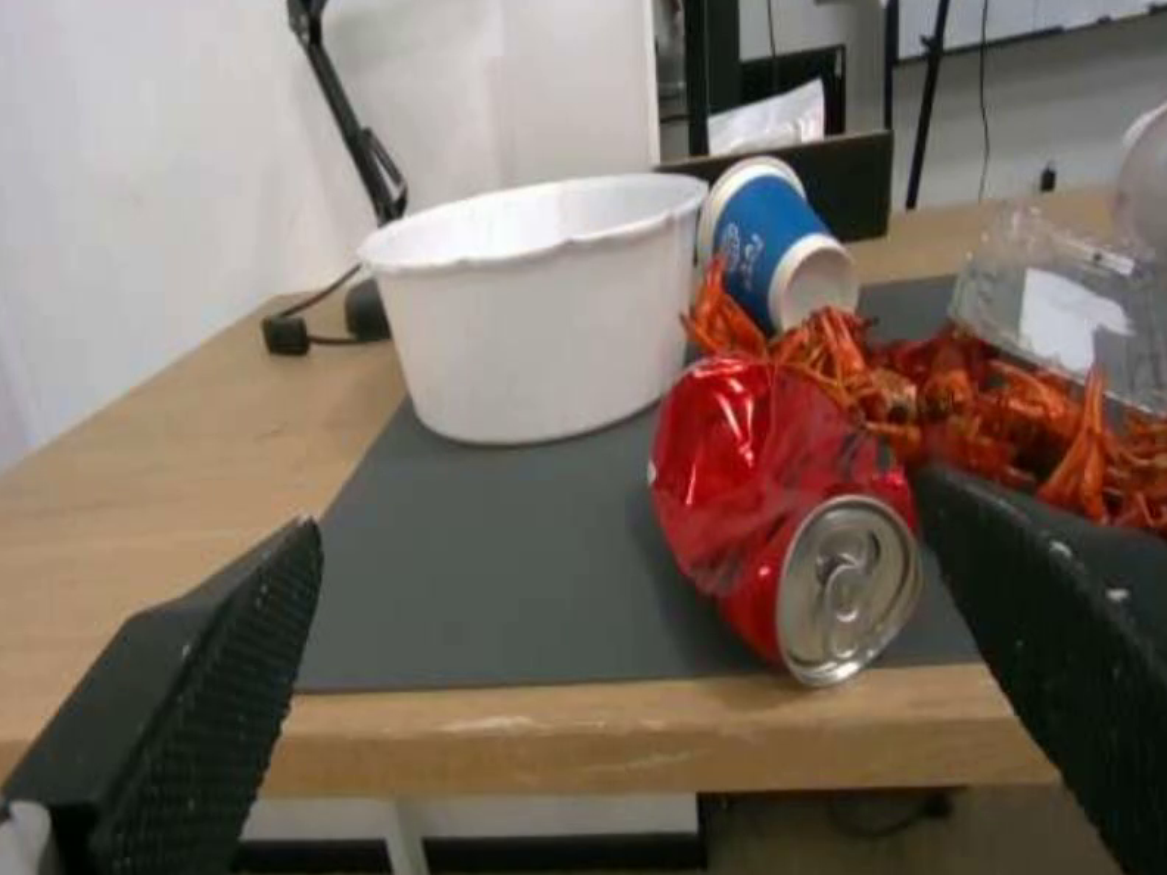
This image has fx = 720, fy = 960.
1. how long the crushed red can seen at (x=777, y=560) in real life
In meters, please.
Best guess, 0.125 m.
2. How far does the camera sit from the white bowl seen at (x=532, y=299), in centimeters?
It's 38.1 cm away.
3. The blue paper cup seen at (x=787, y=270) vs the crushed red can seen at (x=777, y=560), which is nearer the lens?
The nearer one is the crushed red can.
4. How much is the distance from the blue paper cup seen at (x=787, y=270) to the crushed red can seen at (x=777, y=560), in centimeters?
That's roughly 27.5 cm.
